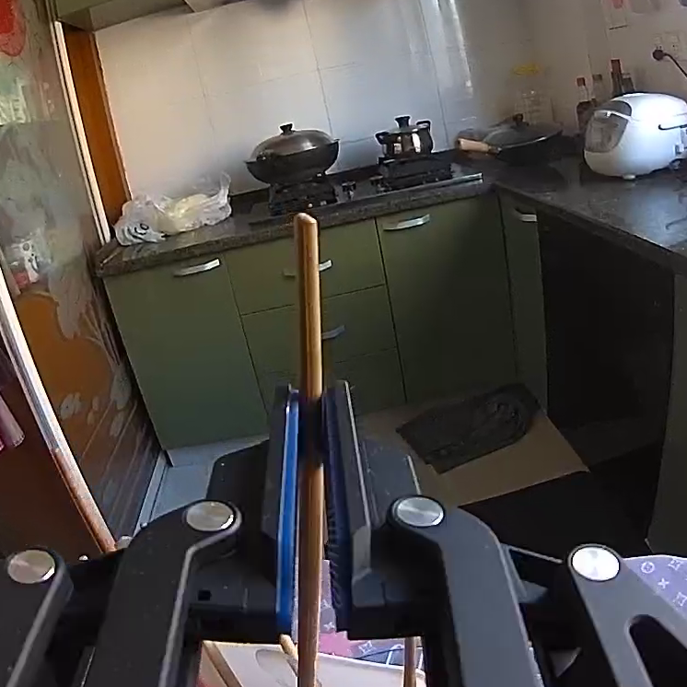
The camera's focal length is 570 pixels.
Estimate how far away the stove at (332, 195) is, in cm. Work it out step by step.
Actual size ≈ 74.7 cm
Opposite edges: (247, 216), (461, 165)
Apparent size = √((461 - 247)² + (216 - 165)²) = 220 px
Depth = focal length · actual size / apparent size = 570 · 74.7 / 220 = 193.5 cm
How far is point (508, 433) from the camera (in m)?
1.690
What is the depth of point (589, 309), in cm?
120.2
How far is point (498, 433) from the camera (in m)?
1.702
